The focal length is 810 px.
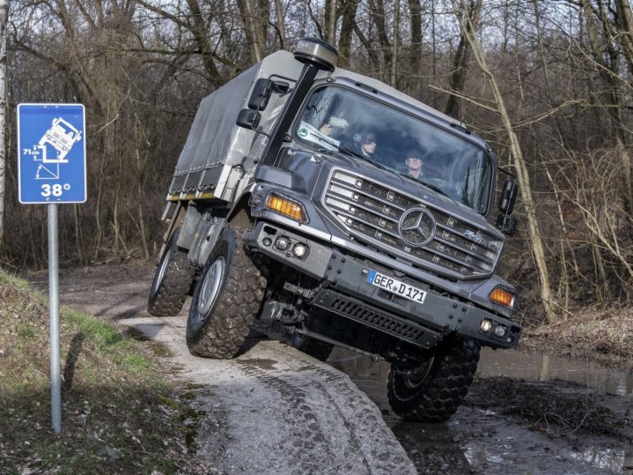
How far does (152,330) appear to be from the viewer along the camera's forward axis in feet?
33.7

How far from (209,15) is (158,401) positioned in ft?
54.6

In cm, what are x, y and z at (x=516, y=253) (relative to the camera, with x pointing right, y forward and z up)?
(439, 1782, -35)

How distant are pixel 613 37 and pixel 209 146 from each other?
8053mm

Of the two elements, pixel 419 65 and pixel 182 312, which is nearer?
pixel 182 312

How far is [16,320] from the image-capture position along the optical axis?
616cm

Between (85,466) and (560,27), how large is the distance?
13.5 meters

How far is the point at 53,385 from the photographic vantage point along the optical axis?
4.95 m

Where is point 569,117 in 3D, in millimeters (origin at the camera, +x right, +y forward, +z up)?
(5020, 16106, 2379)

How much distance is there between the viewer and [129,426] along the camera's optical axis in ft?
17.9

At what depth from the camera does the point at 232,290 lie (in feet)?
23.2

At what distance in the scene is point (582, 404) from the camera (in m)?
8.15

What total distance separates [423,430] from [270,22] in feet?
52.2

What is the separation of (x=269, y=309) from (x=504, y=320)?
204 cm

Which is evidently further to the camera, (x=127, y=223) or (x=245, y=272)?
(x=127, y=223)

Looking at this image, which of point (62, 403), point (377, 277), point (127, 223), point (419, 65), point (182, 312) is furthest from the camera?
point (127, 223)

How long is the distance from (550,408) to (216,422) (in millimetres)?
3700

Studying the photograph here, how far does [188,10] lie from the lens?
69.6 feet

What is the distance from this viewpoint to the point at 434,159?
790 cm

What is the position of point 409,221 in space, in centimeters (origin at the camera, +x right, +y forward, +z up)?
(78, 684, 13)

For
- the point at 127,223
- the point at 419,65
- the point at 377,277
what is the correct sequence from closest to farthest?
1. the point at 377,277
2. the point at 419,65
3. the point at 127,223

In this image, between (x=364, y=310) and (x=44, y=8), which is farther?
(x=44, y=8)

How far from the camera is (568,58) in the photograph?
15.3 meters
